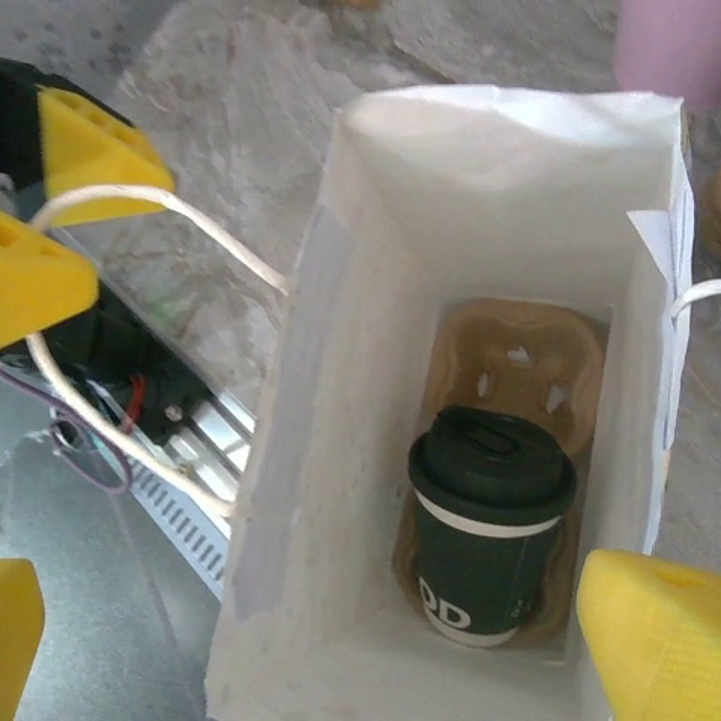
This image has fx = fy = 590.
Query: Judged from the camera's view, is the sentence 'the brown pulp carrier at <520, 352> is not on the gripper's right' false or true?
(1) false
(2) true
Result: (1) false
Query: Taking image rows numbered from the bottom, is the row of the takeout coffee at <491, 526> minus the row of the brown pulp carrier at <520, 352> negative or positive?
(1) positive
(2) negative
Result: (2) negative
